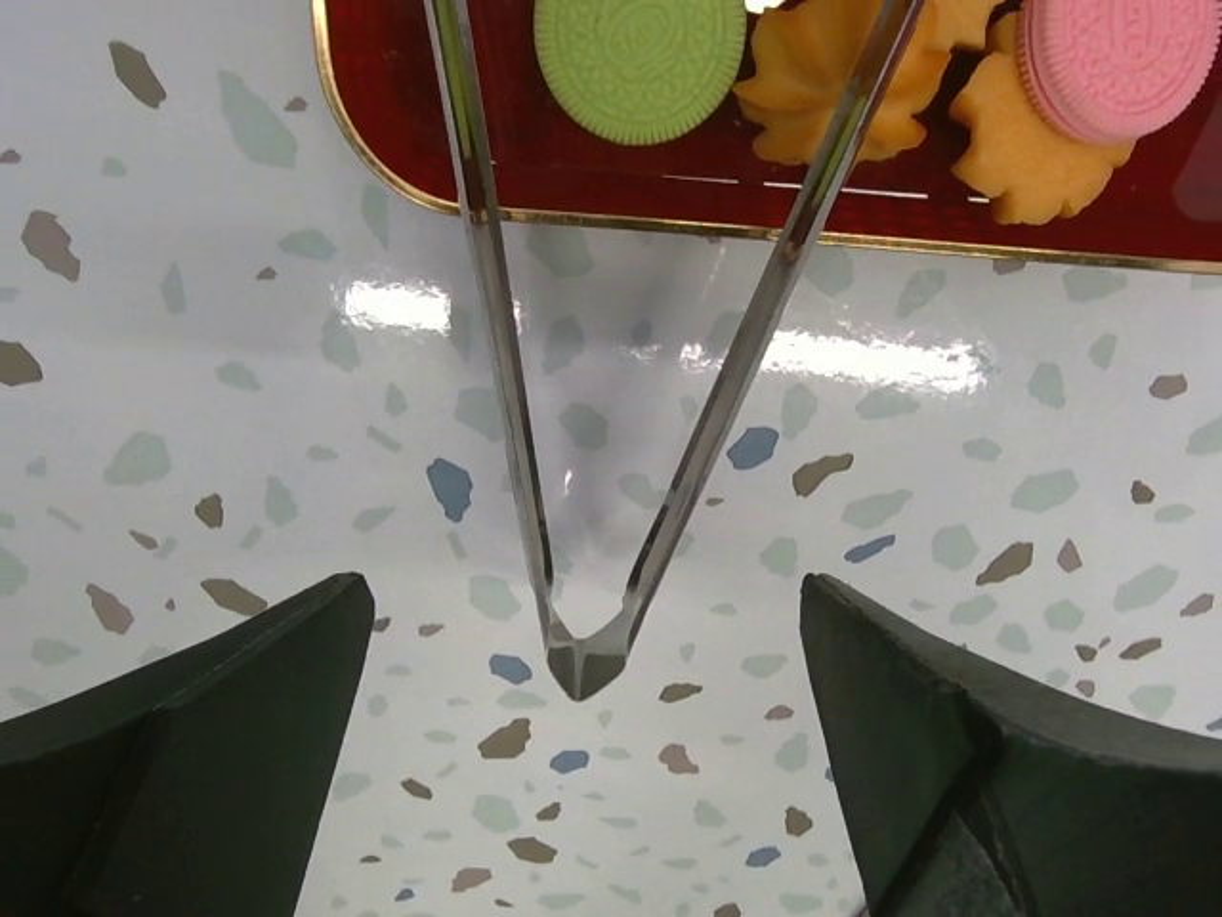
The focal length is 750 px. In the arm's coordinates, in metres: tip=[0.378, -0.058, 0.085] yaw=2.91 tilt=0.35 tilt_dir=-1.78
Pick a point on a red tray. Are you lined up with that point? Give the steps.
Red tray: pixel (382, 94)
Where the gripper would land: (593, 432)
Gap right in the picture ≈ -0.045 m
Gap up in the picture ≈ 0.086 m
Picture right, in the arm's axes = (cos(yaw), sin(yaw)) = (cos(2.91), sin(2.91)) = (-0.973, 0.230)
Picture up, in the arm's axes = (-sin(yaw), cos(yaw)) = (-0.230, -0.973)
Move = gap right · picture right + gap up · picture up = -0.045 · (-0.973, 0.230) + 0.086 · (-0.230, -0.973) = (0.024, -0.094) m
Goal = tip + move = (0.378, -0.058) + (0.024, -0.094) = (0.402, -0.152) m
Distance to move = √(0.024² + (-0.094)²) = 0.097 m
Lined up (within 0.02 m)? 0.097 ≥ 0.02, so no
